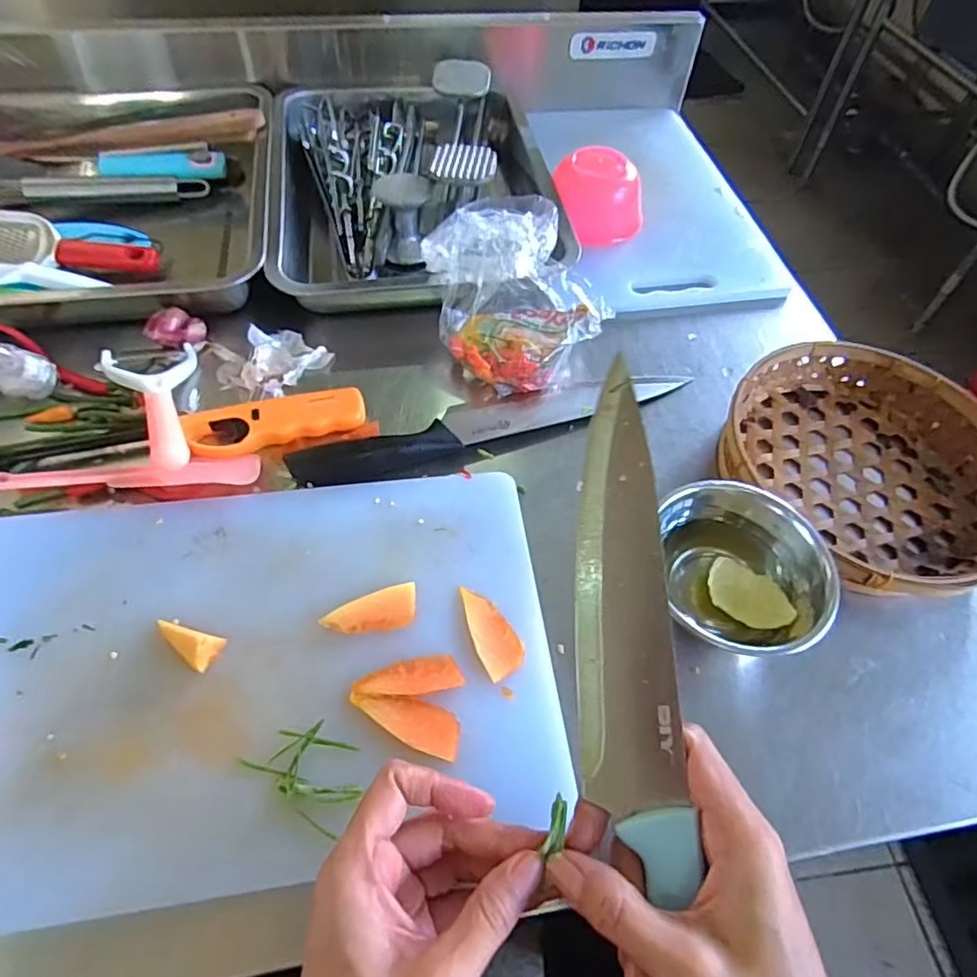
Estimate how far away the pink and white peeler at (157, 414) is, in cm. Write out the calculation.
Edge pixels: (185, 346), (185, 465)
Real size across the view ≈ 8.6 cm
Apparent size = 465 - 346 = 119 px
Focal length ≈ 600 px
Depth = focal length × real size / apparent size = 600 × 8.6 / 119 = 43.4 cm
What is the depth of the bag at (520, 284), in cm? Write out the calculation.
Edge pixels: (465, 205), (556, 384)
Real size across the view ≈ 16.0 cm
Apparent size = √((556 - 465)² + (384 - 205)²) = 201 px
Depth = focal length × real size / apparent size = 600 × 16.0 / 201 = 47.8 cm
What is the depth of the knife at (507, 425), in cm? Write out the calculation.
Edge pixels: (299, 484), (685, 379)
Real size across the view ≈ 30.3 cm
Apparent size = √((685 - 299)² + (484 - 379)²) = 400 px
Depth = focal length × real size / apparent size = 600 × 30.3 / 400 = 45.5 cm
